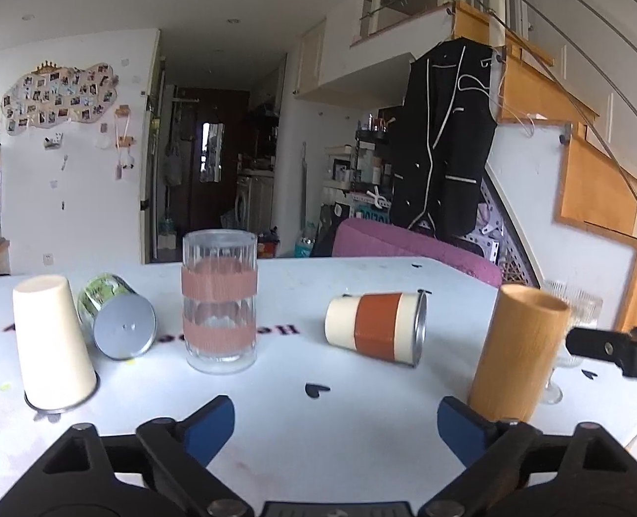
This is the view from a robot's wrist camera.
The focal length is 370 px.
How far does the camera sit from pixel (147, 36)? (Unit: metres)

Depth: 2.024 metres.

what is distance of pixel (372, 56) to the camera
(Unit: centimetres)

Looks like 148.3 centimetres.

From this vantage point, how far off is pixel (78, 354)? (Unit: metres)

Depth: 0.262 metres.

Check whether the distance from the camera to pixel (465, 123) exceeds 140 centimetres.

No.

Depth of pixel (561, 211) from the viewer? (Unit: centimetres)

The camera is 72.7 centimetres from pixel (561, 211).

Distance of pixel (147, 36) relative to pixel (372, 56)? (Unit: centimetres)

My estimate is 165.3 centimetres.

